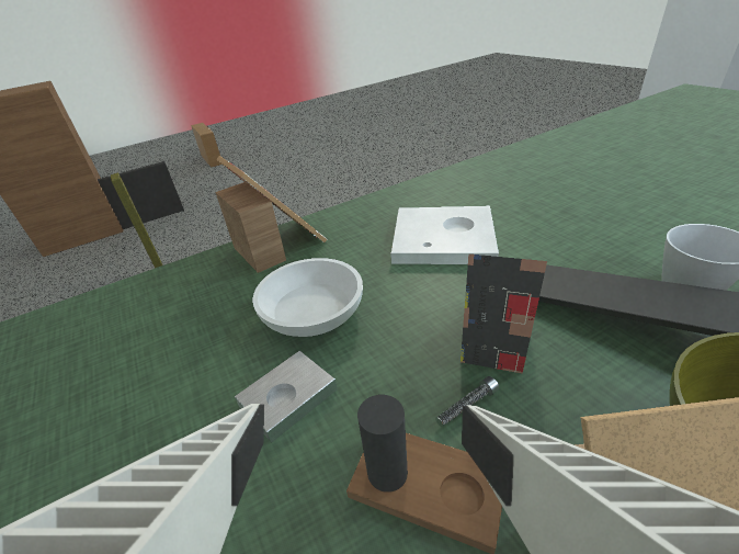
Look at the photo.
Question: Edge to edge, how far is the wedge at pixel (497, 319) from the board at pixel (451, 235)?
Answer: Approx. 6.9 centimeters

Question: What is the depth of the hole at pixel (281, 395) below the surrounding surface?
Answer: Approx. 0.6 centimeters

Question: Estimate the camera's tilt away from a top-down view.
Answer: Approx. 54 deg

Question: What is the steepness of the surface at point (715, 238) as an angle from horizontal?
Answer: Approx. 80 deg

